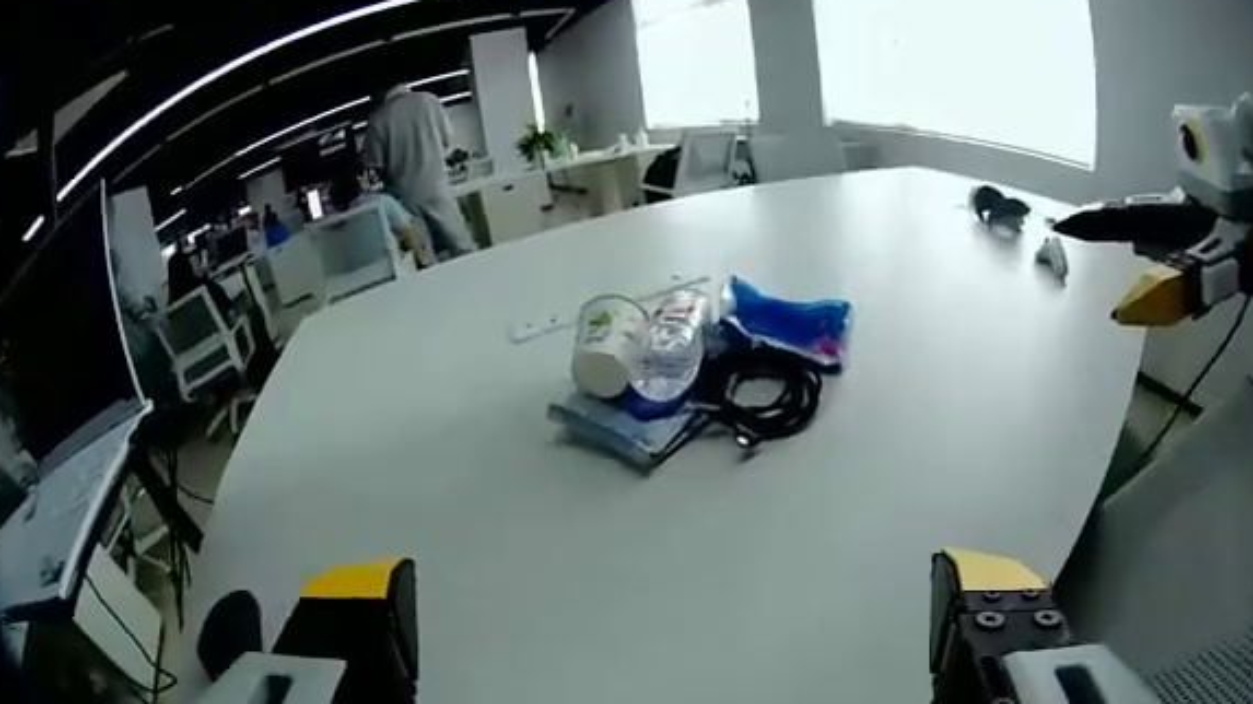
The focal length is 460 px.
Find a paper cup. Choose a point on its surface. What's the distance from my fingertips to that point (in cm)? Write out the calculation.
Where the fingertips would meet: at (650, 545), depth ≈ 12.4 cm
Paper cup: at (611, 322), depth ≈ 41.5 cm
Ahead = object depth - fingertip depth = 41.5 - 12.4 = 29.1 cm
Right of the fingertips ≈ -4.1 cm
Down from the fingertips ≈ -9.1 cm
Distance = √(ahead² + right² + down²) = √(29.1² + (-4.1)² + (-9.1)²) = 30.8 cm
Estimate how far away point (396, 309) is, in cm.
77.5
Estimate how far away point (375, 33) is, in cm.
313.7
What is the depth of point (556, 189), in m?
5.193
